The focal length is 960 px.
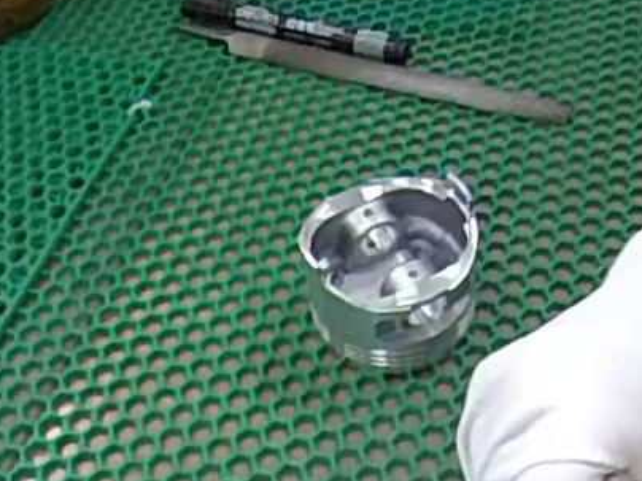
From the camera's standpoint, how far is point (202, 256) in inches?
18.22

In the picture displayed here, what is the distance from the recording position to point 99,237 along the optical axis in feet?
1.560

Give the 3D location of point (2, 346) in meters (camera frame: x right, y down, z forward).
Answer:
(-0.143, 0.047, 0.437)

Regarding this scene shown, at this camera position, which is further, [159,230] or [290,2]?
[290,2]

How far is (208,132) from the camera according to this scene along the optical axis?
51.9 centimetres

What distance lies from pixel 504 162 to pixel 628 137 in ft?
0.216

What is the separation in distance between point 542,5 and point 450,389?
27.2 centimetres

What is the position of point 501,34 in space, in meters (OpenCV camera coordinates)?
(0.106, -0.121, 0.550)

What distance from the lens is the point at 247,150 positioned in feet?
1.666

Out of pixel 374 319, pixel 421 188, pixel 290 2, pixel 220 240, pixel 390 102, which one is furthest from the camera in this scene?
pixel 290 2

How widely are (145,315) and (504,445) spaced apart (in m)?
0.221

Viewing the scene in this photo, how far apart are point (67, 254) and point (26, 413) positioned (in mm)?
88

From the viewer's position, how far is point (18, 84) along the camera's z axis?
551mm

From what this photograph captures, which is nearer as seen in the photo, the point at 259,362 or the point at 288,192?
the point at 259,362

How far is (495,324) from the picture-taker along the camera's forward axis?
16.60 inches

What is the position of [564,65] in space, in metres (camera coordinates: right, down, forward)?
(0.136, -0.098, 0.525)

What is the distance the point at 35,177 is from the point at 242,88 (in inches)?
4.85

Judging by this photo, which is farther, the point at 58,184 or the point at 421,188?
the point at 58,184

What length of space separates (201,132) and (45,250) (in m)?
0.106

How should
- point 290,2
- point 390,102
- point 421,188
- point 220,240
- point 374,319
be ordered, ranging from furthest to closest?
point 290,2 > point 390,102 > point 220,240 > point 421,188 > point 374,319

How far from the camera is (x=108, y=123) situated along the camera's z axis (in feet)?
1.730

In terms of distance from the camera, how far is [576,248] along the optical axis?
44.3cm

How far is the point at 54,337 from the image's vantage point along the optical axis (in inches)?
17.18
